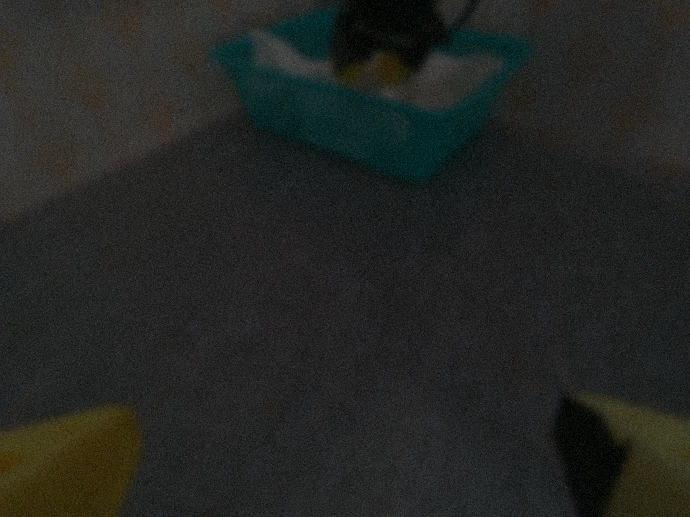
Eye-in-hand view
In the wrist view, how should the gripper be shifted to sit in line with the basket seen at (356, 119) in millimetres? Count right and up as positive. [+11, +9]
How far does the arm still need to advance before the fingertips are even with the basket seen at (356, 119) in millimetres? 415
